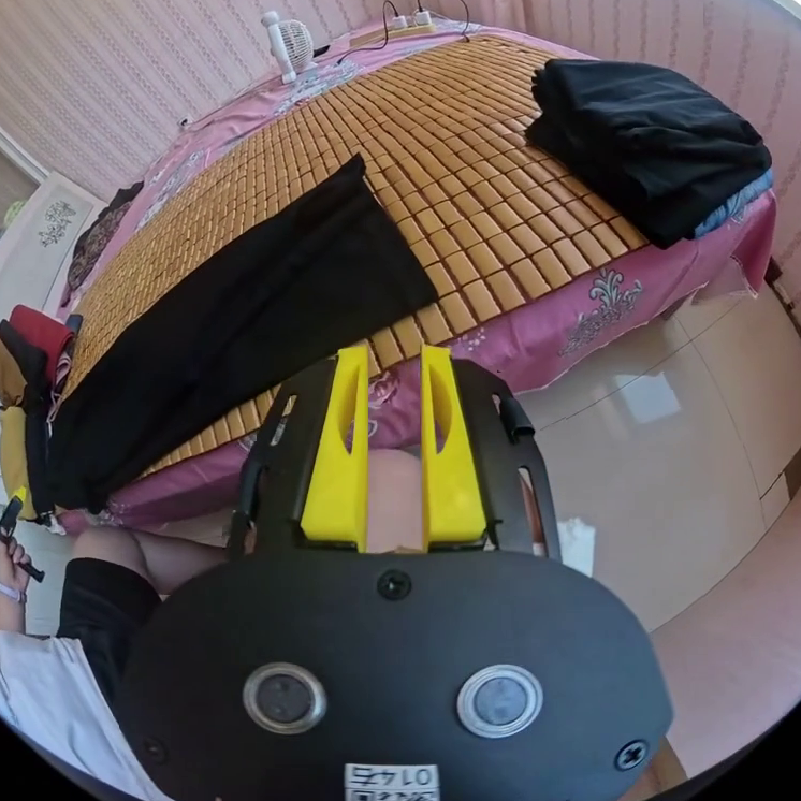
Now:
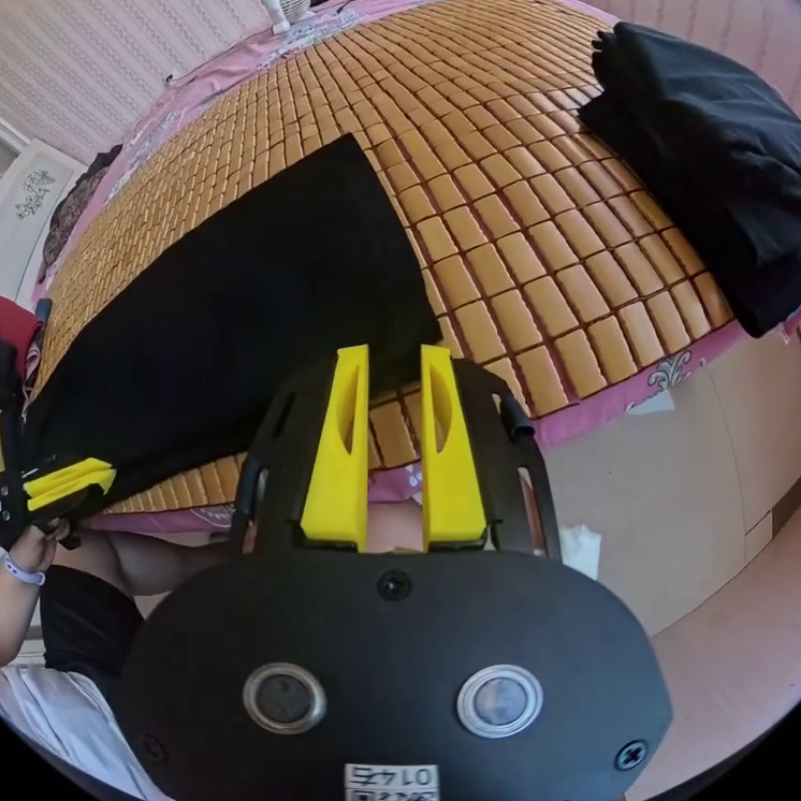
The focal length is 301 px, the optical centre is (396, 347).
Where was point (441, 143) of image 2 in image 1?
[430, 164]
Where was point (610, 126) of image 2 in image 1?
[544, 136]
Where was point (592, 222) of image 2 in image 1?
[532, 199]
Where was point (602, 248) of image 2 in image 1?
[540, 212]
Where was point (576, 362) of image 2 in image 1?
[526, 278]
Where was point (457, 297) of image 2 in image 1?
[445, 252]
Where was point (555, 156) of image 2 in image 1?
[507, 163]
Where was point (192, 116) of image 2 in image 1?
[219, 155]
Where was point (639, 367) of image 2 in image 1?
[572, 278]
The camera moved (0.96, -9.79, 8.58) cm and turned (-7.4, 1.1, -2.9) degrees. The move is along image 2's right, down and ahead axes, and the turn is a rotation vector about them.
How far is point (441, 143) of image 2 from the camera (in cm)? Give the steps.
Match in image 1: (430, 164)
Lens distortion: too large to triangulate
Estimated depth ≈ 24.0 cm
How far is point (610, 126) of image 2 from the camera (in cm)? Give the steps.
Match in image 1: (544, 136)
Lens distortion: too large to triangulate
Estimated depth ≈ 17.9 cm
